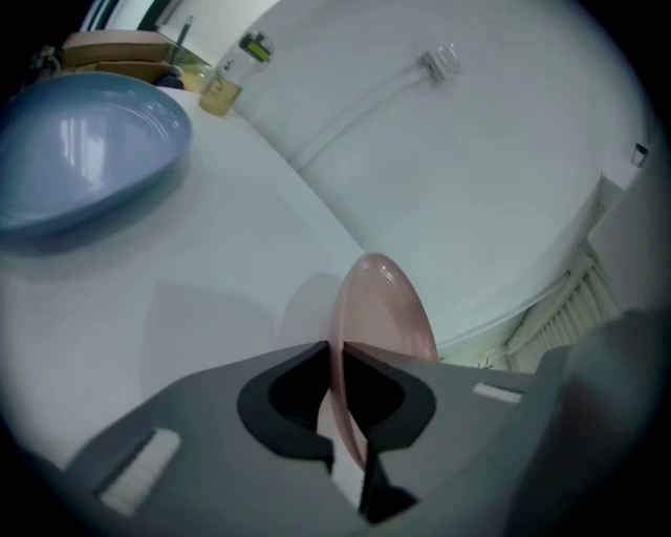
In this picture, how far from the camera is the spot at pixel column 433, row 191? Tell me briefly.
42.6 centimeters or so.
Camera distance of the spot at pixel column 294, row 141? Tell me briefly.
Close to 35.4 centimeters.
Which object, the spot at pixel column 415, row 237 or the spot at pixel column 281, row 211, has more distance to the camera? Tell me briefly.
I think the spot at pixel column 415, row 237.
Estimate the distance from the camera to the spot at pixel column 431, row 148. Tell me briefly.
Somewhere near 34.0 centimeters.
